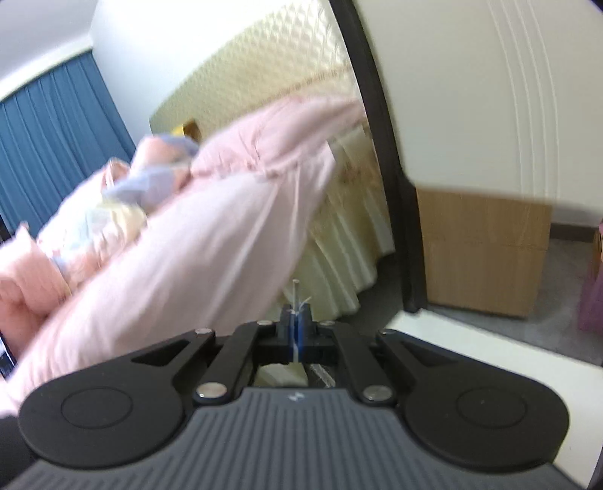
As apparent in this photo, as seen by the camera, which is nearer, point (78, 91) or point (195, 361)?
point (195, 361)

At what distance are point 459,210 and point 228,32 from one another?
4.091 feet

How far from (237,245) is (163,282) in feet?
0.507

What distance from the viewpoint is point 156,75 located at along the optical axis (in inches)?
62.37

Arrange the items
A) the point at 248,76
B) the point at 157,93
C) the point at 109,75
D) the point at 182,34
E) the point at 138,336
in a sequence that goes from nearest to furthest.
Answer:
the point at 138,336
the point at 248,76
the point at 182,34
the point at 157,93
the point at 109,75

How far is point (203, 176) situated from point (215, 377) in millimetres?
1016

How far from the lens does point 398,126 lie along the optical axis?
0.843 feet

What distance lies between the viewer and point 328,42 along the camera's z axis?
75.5 cm

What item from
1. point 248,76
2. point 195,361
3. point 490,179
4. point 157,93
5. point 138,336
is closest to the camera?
point 195,361

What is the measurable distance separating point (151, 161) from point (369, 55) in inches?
42.53

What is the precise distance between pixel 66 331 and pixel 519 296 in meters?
1.013

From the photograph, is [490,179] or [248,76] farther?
[248,76]

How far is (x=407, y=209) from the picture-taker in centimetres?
30.5

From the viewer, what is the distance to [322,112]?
70.6 centimetres

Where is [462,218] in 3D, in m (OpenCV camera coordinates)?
(0.382, -0.056, 0.555)

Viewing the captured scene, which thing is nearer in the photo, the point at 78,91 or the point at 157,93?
the point at 157,93

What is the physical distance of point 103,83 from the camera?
226.0 centimetres

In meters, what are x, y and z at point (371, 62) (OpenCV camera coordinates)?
(0.077, -0.181, 0.232)

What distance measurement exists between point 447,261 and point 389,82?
55.5 centimetres

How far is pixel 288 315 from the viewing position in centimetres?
11.6

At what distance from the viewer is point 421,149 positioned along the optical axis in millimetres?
251

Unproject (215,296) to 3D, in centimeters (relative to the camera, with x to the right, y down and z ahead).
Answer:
(-14.2, 9.5, 48.3)

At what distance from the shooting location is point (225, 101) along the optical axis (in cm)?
120.1
